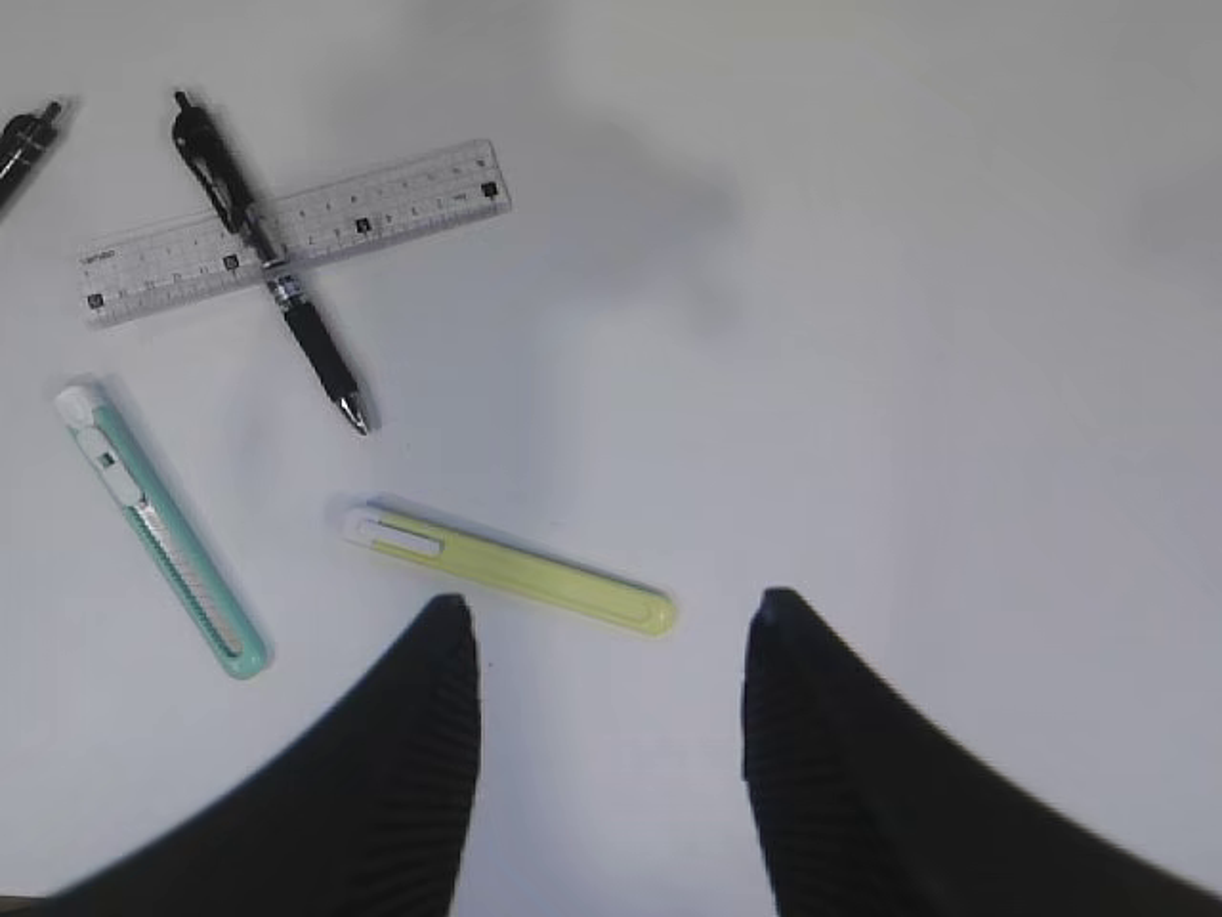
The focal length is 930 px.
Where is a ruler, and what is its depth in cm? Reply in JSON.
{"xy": [142, 272], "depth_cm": 34.8}
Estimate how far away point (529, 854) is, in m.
0.362
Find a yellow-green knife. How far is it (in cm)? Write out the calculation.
Pixel: (478, 558)
Endpoints: (347, 519), (674, 618)
Apparent span = √((674 − 347)² + (618 − 519)²) = 342 px
Real span ≈ 12.8 cm
Depth = focal length × real span / apparent span = 930 × 12.8 / 342 = 34.8 cm
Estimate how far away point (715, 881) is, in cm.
36.0
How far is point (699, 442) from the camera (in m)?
0.360
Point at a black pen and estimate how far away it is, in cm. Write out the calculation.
Pixel: (197, 138)
Endpoints: (175, 99), (360, 432)
Apparent span = √((360 − 175)² + (432 − 99)²) = 381 px
Real span ≈ 14.7 cm
Depth = focal length × real span / apparent span = 930 × 14.7 / 381 = 35.9 cm
